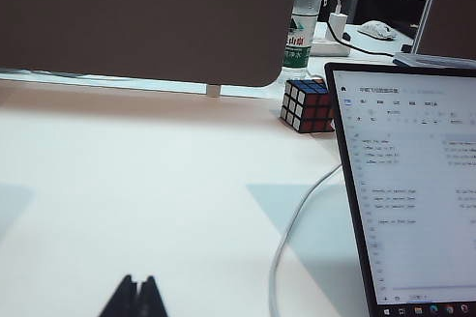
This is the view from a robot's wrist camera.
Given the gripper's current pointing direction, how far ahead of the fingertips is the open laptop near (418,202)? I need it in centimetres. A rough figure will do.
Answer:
18 cm
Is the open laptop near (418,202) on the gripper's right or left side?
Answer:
Right
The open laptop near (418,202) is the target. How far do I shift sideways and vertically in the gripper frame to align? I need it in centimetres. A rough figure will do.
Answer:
Right by 17 cm, down by 13 cm
